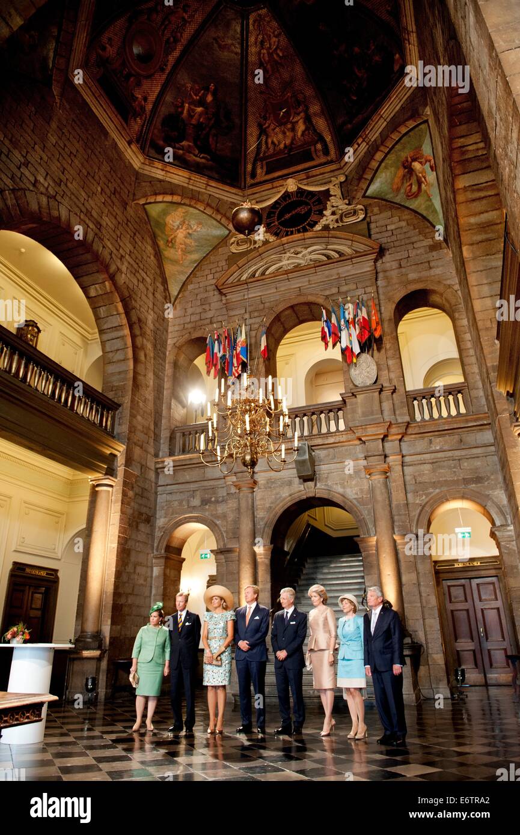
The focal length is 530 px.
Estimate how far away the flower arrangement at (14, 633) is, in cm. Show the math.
Edge pixels: (2, 637), (30, 637)
Actual size ≈ 36.7 cm
Apparent size = 30 - 2 = 28 px
Depth = focal length * actual size / apparent size = 530 * 36.7 / 28 = 694.7 cm
